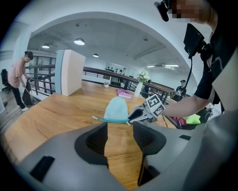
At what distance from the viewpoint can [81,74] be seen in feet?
1.535

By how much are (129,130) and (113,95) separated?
1.362 ft

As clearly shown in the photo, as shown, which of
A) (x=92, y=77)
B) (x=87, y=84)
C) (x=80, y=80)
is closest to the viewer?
(x=80, y=80)

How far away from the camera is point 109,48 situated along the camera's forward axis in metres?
3.915

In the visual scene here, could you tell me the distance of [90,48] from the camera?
3.609m

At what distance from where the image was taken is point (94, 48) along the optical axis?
3680 millimetres

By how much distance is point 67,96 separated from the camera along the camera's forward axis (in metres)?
0.332

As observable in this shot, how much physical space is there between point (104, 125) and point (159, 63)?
5.858 metres

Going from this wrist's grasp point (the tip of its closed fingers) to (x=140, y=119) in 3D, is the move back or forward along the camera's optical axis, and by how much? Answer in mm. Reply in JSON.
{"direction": "forward", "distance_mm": 146}

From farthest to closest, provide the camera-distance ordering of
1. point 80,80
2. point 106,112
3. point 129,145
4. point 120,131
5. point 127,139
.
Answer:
point 80,80, point 106,112, point 120,131, point 127,139, point 129,145

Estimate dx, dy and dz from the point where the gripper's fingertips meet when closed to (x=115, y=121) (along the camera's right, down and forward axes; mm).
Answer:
(-26, 81, 163)

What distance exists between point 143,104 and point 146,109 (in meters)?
0.033

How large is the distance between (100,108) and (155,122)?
398mm

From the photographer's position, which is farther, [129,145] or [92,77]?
[92,77]

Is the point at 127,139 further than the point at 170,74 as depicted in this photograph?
No

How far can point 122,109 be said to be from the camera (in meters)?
0.334

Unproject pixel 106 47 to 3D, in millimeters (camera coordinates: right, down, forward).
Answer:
(-1087, -3929, 3763)

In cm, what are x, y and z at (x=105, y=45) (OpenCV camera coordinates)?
(-109.4, -393.4, 363.8)

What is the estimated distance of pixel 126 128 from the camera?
0.252 meters

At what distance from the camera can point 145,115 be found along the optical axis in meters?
0.260

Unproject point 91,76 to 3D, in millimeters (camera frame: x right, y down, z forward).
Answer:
(-2865, -1887, 5338)

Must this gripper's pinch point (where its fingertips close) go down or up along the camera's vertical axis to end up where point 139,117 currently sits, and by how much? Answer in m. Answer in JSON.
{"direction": "down", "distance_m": 0.063}

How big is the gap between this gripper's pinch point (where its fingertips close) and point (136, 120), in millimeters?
188

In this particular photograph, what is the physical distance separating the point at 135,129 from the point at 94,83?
2.820 ft

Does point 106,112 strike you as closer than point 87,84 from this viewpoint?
Yes

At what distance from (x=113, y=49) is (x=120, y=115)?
5456 millimetres

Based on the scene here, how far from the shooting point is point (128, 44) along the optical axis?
3013mm
